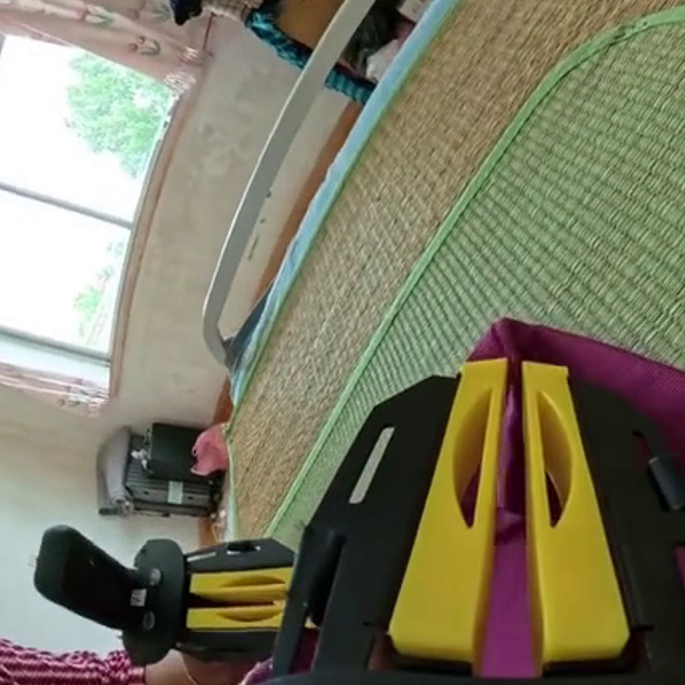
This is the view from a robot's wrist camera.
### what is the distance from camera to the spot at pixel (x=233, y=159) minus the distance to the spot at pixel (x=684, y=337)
98.9 in.

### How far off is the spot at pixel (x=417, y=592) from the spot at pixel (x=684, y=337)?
5.5 in.

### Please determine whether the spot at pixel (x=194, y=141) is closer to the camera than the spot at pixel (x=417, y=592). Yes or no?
No.

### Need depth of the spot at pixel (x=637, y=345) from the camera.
5.9 in.

